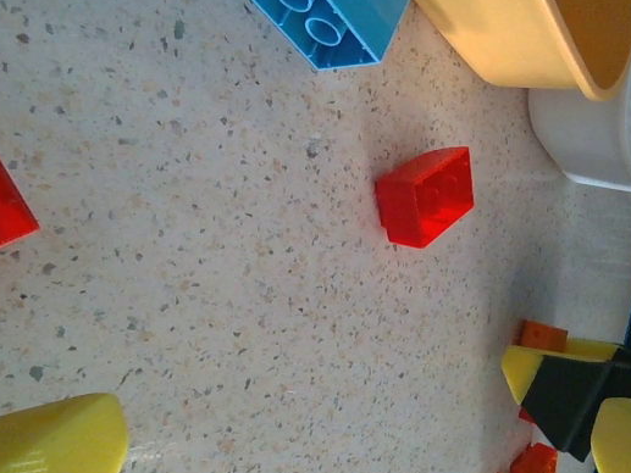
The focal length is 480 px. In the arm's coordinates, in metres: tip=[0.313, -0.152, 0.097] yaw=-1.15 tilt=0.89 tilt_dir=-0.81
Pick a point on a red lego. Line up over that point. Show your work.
Red lego: at (426, 193)
Spot straight below the gripper: (152, 318)
Gap right in the picture ≈ 0.115 m
Gap up in the picture ≈ 0.032 m
Picture right, in the arm's axes = (cos(yaw), sin(yaw)) = (cos(-1.15), sin(-1.15)) = (0.408, -0.913)
Picture up, in the arm's axes = (-sin(yaw), cos(yaw)) = (0.913, 0.408)
Move = gap right × picture right + gap up × picture up = 0.115 × (0.408, -0.913) + 0.032 × (0.913, 0.408) = (0.076, -0.092) m
New position = tip + move = (0.313, -0.152) + (0.076, -0.092) = (0.389, -0.244) m
Length of the move = √(0.076² + (-0.092)²) = 0.119 m
Lined up before the move (within 0.02 m)? 0.119 ≥ 0.02, so no
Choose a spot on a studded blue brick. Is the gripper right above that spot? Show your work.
Studded blue brick: at (336, 4)
Spot straight below the gripper: (152, 318)
Gap right in the picture ≈ 0.049 m
Gap up in the picture ≈ 0.094 m
Picture right, in the arm's axes = (cos(yaw), sin(yaw)) = (cos(-1.15), sin(-1.15)) = (0.408, -0.913)
Picture up, in the arm's axes = (-sin(yaw), cos(yaw)) = (0.913, 0.408)
Move = gap right × picture right + gap up × picture up = 0.049 × (0.408, -0.913) + 0.094 × (0.913, 0.408) = (0.106, -0.006) m
New position = tip + move = (0.313, -0.152) + (0.106, -0.006) = (0.419, -0.158) m
Length of the move = √(0.106² + (-0.006)²) = 0.106 m
Lined up (within 0.02 m)? 0.106 ≥ 0.02, so no
